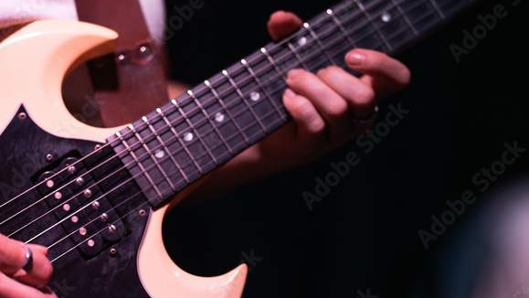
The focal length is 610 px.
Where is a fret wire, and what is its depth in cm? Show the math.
Location: (150, 154)
Endpoints: (131, 124), (163, 196)
Apparent size = √((163 - 131)² + (196 - 124)²) = 79 px
True size ≈ 5.7 cm
Distance from the camera = focal length × true size / apparent size = 610 × 5.7 / 79 = 44.0 cm
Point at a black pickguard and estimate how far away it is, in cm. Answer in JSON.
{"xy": [79, 269], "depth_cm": 41.6}
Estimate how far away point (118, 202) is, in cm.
42.8
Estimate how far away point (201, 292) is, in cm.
42.7
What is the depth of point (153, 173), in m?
0.436
